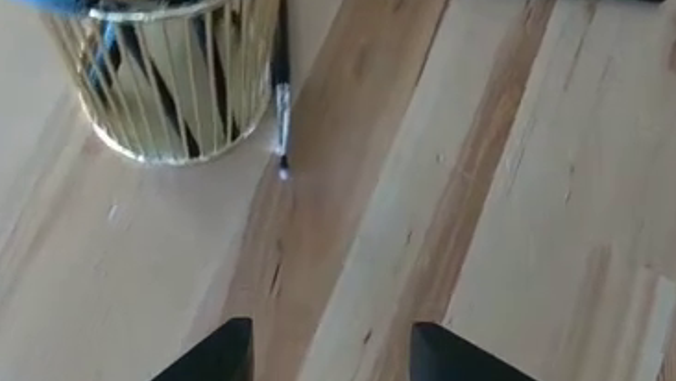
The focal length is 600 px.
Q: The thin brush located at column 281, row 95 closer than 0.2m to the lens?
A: No.
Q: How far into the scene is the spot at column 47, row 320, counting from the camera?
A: 0.208m.
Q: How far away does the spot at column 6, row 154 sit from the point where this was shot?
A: 0.225m.
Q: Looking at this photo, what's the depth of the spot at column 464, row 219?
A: 0.246m.
